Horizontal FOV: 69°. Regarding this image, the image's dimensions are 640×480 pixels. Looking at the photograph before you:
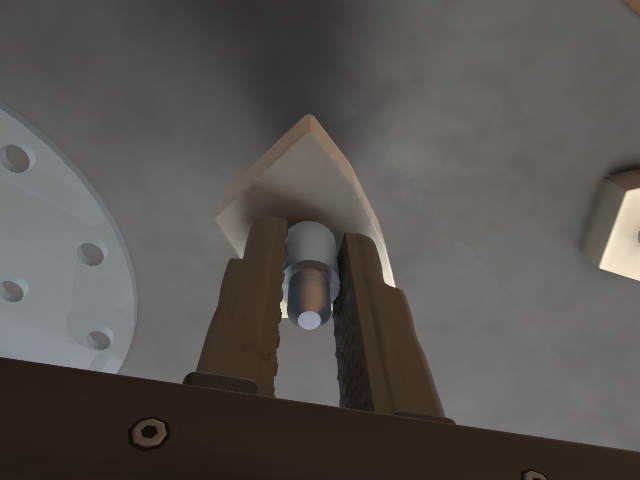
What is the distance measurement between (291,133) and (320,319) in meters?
0.065

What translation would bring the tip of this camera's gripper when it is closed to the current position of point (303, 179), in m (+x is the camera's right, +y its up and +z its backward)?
(-0.002, 0.023, 0.005)

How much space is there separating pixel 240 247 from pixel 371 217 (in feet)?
0.149

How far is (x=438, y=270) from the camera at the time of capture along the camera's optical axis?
0.938ft

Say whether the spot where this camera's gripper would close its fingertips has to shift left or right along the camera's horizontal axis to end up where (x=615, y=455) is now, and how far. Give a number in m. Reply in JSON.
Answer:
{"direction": "right", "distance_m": 0.048}

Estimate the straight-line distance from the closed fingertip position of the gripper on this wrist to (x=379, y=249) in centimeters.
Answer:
2.5

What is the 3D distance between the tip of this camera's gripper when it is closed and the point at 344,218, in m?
0.016

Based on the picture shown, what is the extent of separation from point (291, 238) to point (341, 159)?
3.2cm

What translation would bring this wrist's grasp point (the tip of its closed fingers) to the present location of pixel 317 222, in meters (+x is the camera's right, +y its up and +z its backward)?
(0.003, 0.010, -0.002)

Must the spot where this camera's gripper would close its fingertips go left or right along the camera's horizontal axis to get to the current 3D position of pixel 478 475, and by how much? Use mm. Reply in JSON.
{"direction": "right", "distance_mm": 24}

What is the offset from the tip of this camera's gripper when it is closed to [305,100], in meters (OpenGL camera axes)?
(-0.004, 0.075, -0.085)

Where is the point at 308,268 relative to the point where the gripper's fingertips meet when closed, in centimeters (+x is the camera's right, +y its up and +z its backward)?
(0.0, -0.4, 1.9)

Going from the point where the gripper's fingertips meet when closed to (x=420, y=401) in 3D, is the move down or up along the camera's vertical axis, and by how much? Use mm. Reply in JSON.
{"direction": "down", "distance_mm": 27}

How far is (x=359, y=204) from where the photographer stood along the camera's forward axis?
15.2cm

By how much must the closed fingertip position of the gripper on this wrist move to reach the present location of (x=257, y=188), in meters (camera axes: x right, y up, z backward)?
(-0.017, 0.020, 0.004)

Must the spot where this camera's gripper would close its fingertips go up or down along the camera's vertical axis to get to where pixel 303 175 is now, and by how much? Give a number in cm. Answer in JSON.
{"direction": "up", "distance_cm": 2.4}

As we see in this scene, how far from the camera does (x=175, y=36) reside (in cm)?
22.3

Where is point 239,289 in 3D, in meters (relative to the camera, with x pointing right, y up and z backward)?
(-0.018, -0.011, -0.107)

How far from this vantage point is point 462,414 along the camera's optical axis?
34.3 centimetres

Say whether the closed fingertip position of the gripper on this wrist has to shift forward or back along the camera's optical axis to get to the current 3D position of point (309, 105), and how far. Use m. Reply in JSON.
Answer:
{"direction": "forward", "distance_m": 0.086}
